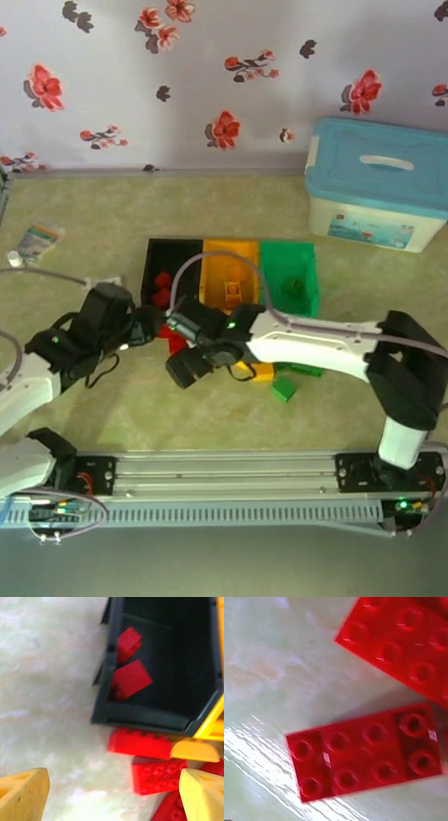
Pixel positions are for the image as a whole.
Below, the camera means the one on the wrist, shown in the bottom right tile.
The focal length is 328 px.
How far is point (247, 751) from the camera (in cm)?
16.4
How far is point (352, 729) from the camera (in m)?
0.138
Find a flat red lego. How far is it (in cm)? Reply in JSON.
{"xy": [363, 753], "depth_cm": 13.8}
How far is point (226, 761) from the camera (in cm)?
16.5
